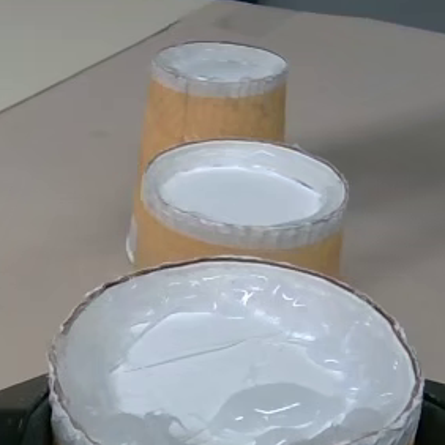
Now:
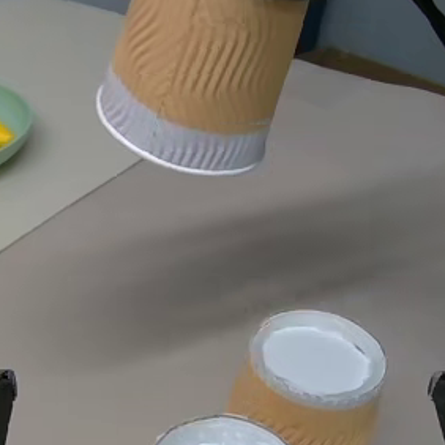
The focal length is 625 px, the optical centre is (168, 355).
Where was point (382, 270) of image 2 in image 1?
hidden
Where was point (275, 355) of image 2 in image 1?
[178, 193]
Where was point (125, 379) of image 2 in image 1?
[12, 302]
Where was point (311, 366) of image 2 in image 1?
[234, 200]
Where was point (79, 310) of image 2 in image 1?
out of view
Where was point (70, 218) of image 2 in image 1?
out of view
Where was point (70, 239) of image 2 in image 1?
out of view
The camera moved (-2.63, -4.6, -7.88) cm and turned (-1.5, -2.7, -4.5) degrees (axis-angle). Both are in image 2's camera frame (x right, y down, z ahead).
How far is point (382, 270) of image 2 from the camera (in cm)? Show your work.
In image 1: hidden, so can't triangulate
Estimated depth: about 42.4 cm
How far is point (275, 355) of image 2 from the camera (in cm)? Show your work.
In image 1: (178, 193)
Lens distortion: small
Corrected for the turn = (178, 193) rotated by (1.5, 2.7, 4.5) degrees = (221, 177)
Parallax in y = 177 - 355 = -178 px
Pixels from centre = 177 - 355 = -178 px
Depth = (focal length * move down - pixels from centre * move ahead) / parallax = (625 * (-4.6) - (-178) * (-7.88)) / (-178) = (-2875 - 1402.64) / (-178) = -4277.64 / (-178) = 24.0 cm
